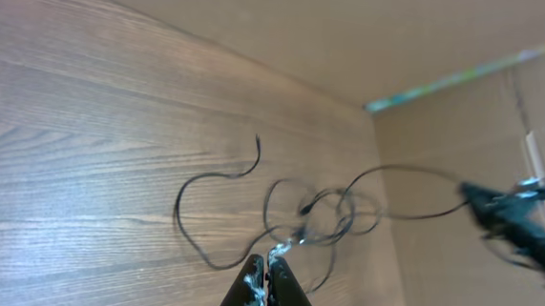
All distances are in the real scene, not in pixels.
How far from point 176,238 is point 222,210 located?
112 millimetres

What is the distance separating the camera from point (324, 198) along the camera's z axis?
0.86m

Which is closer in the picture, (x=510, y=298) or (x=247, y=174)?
(x=247, y=174)

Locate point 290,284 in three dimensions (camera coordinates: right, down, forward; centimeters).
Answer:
(0.4, 3.1, 7.2)

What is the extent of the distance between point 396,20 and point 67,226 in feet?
2.41

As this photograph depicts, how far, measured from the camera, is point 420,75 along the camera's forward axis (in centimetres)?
96.3

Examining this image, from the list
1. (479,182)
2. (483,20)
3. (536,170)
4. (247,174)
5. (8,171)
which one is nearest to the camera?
(8,171)

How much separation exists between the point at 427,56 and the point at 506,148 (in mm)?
364

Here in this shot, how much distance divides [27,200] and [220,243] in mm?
310

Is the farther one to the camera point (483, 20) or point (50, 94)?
point (483, 20)

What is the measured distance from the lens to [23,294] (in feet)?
1.20

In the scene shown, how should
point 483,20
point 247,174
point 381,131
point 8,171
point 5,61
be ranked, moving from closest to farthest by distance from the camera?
point 8,171 → point 5,61 → point 247,174 → point 483,20 → point 381,131

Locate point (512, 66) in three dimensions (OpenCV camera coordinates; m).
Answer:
(0.701, -0.254, 0.910)

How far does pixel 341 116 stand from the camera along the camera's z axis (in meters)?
1.04

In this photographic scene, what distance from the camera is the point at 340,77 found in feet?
3.02

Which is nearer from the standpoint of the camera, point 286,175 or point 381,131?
point 286,175

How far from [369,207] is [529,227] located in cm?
53.5

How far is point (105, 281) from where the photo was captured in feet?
1.41

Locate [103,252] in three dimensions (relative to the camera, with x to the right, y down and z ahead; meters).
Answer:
(-0.243, 0.143, 0.438)

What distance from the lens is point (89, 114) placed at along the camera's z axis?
0.47 meters

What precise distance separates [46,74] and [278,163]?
48.1 cm

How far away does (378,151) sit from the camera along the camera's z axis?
3.848ft

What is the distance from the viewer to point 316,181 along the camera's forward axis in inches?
33.35
